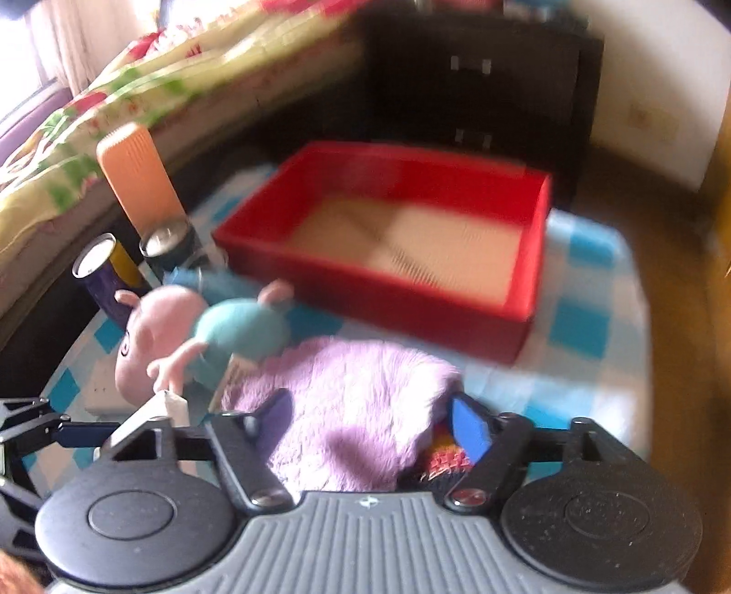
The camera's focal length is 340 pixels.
* **the spot at (428,182) depth from viewpoint:** 13.7 inches
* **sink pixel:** no sink in view
